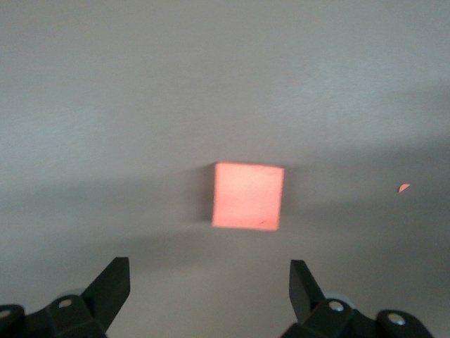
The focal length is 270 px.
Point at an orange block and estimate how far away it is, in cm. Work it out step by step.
Pixel: (247, 189)
Endpoints: (214, 194), (280, 199)
Span in the image = √((280 − 214)² + (199 − 194)²) = 66 px
Real span ≈ 6.5 cm
Depth = focal length × real span / span in the image = 270 × 6.5 / 66 = 26.6 cm
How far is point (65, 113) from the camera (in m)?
0.300
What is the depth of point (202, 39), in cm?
29.5
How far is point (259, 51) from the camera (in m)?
0.297
